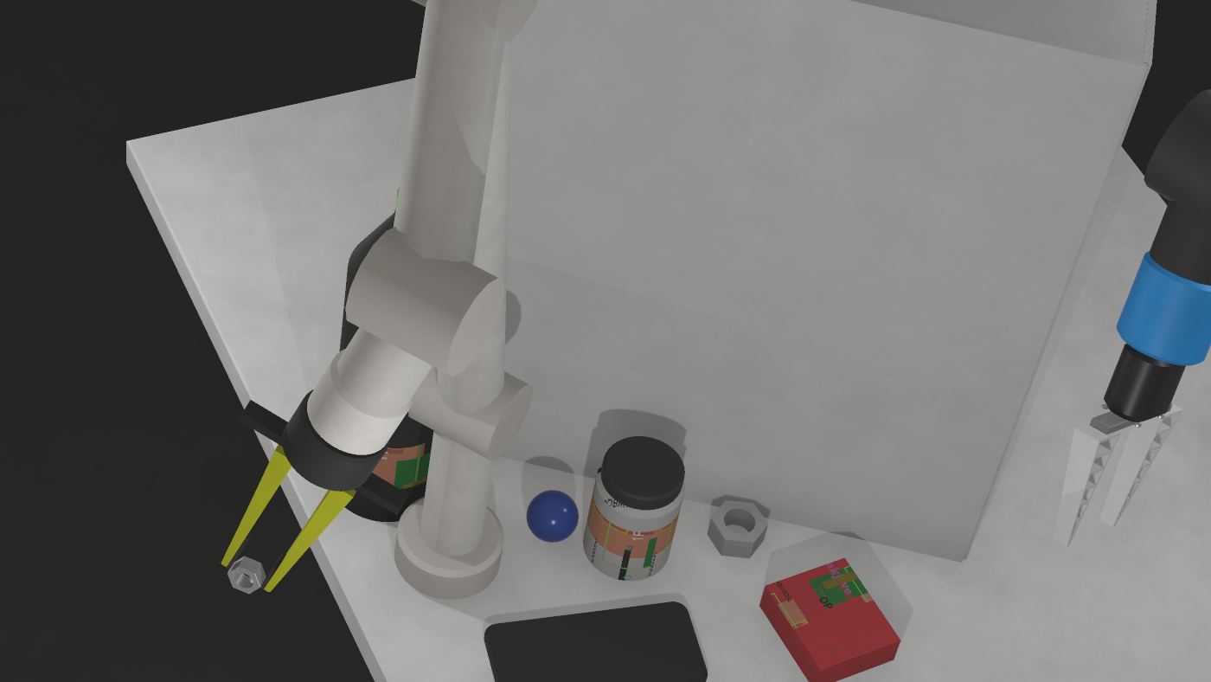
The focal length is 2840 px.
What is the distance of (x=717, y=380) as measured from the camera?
2107 millimetres

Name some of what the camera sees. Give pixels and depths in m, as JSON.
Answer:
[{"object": "nut", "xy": [741, 518], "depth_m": 2.196}, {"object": "box", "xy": [829, 622], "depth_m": 2.118}]

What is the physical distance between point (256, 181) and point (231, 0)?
1289mm

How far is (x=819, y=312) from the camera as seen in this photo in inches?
80.12

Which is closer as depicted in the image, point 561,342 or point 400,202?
point 400,202

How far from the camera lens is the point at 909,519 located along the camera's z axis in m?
2.182

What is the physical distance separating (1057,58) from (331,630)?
1391mm

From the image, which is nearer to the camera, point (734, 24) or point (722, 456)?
point (734, 24)

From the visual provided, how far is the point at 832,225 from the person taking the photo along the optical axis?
6.466 ft

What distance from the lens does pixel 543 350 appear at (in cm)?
211.9

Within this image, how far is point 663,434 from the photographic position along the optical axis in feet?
7.096

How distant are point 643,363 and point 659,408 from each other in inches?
1.97

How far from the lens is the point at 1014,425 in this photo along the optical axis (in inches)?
82.25

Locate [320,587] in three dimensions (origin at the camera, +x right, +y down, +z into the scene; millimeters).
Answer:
(-304, 262, 3030)

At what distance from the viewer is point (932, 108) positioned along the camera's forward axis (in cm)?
187.7

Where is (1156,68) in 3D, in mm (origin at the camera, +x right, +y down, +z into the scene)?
(731, -361, 3770)

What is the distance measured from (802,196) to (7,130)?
5.569ft

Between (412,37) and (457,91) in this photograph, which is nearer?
(457,91)
